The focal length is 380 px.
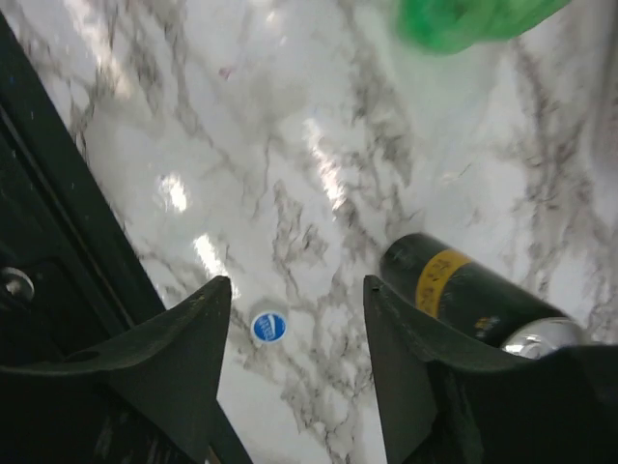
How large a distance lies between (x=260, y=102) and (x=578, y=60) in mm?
243

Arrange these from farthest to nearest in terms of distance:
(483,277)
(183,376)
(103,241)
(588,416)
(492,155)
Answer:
(492,155) → (103,241) → (483,277) → (183,376) → (588,416)

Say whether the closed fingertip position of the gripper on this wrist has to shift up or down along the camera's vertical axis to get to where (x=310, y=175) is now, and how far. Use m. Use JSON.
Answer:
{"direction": "up", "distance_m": 0.062}

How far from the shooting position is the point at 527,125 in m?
0.293

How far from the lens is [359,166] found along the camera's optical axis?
0.923ft

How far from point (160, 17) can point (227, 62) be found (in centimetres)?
4.7

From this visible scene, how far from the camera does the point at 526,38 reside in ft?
0.896

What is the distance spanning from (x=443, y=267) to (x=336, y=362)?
5.73 inches

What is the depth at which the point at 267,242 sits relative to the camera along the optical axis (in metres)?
0.287

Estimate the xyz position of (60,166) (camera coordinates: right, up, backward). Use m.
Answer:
(-0.170, 0.046, -0.254)

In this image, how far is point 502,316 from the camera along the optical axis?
0.175 m

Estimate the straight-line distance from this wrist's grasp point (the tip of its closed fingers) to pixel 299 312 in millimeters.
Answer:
166

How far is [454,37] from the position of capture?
0.679 feet

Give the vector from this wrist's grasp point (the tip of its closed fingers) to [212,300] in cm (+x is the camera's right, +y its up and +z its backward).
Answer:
(-2.5, -0.1, 2.8)

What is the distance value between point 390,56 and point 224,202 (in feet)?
0.508

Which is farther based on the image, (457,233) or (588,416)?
(457,233)

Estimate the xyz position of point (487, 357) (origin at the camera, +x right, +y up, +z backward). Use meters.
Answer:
(0.032, -0.023, -0.069)

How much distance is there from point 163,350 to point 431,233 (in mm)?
261

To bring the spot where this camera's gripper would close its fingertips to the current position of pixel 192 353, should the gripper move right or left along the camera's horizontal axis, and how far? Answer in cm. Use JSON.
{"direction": "left", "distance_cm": 2.5}

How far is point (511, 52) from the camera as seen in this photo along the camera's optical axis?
0.274m

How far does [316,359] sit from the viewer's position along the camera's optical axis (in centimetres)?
32.5

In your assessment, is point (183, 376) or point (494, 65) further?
point (494, 65)

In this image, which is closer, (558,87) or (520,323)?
(520,323)

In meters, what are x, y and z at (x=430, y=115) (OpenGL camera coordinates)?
(0.087, 0.087, -0.278)

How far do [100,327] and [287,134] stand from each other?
20.1 centimetres

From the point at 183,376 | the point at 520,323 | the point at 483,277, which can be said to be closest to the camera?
the point at 183,376

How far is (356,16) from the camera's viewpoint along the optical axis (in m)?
0.251
